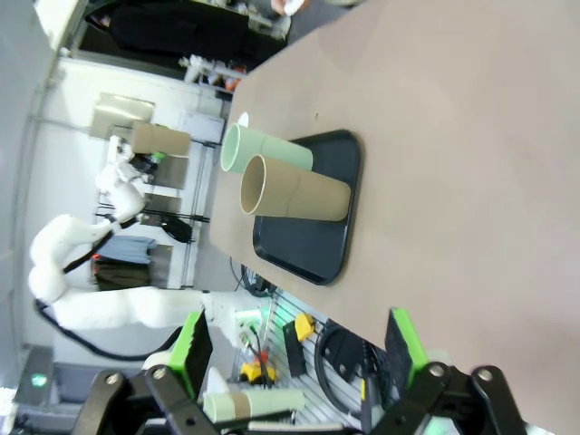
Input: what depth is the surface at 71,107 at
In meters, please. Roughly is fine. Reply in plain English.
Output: The estimated depth of the surface at 71,107 from the camera is 3.26 meters.
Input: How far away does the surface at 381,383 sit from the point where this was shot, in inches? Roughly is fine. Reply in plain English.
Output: From the viewpoint of this photo, the surface at 381,383 is 21 inches away.
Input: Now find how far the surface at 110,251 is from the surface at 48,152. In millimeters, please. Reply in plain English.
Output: The distance from the surface at 48,152 to the surface at 110,251 is 1508 millimeters.
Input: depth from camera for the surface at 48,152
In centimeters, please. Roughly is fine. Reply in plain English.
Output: The depth of the surface at 48,152 is 320 centimeters.
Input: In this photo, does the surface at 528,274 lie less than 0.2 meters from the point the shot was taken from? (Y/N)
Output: N
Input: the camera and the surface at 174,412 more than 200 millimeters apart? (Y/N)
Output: N
